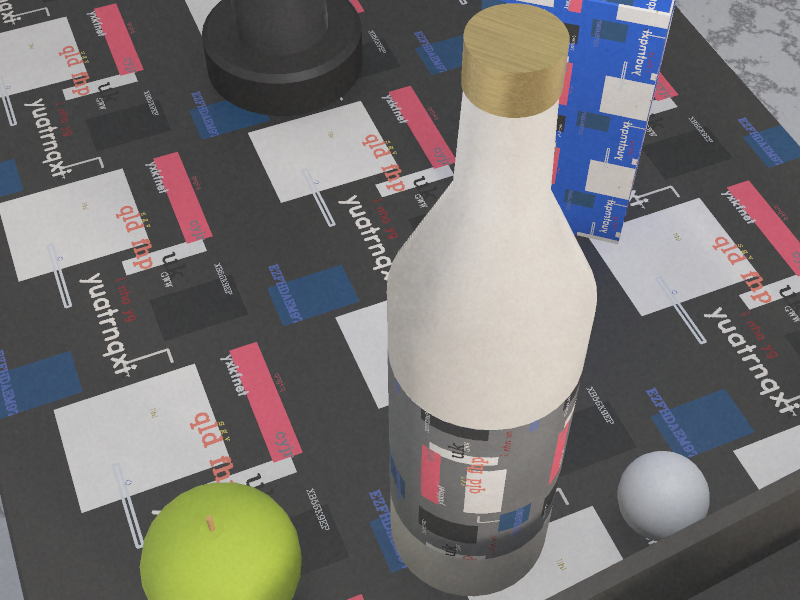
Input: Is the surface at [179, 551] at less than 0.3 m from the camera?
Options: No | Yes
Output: No
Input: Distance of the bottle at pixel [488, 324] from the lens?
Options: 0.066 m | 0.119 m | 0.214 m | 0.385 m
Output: 0.385 m
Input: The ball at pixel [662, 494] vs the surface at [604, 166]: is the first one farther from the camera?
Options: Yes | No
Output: No
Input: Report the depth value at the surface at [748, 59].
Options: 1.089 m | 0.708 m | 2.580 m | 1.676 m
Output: 1.676 m
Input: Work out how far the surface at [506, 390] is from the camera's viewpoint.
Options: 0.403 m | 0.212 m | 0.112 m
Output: 0.403 m
